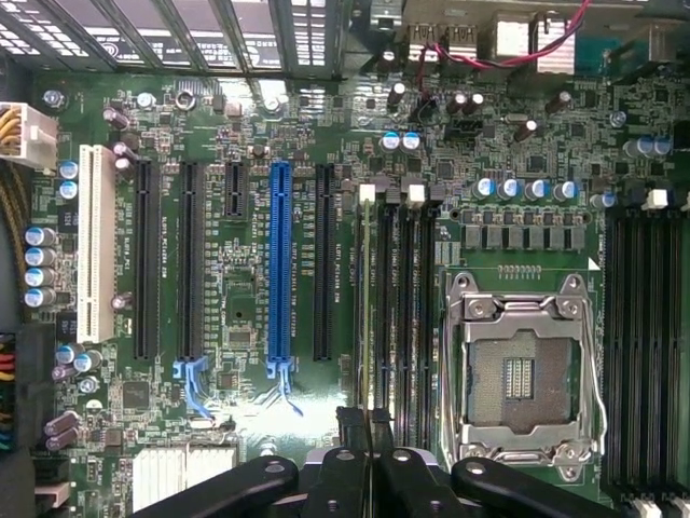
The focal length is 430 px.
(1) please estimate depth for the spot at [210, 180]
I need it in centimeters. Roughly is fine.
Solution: 20 centimeters
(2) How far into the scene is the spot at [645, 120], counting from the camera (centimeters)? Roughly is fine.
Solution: 21 centimeters
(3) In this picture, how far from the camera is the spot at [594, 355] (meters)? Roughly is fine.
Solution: 0.21 meters
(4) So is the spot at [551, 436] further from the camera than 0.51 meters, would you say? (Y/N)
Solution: N
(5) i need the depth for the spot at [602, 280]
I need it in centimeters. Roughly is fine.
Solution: 21 centimeters
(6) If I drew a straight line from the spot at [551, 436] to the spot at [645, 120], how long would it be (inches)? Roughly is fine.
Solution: 7 inches
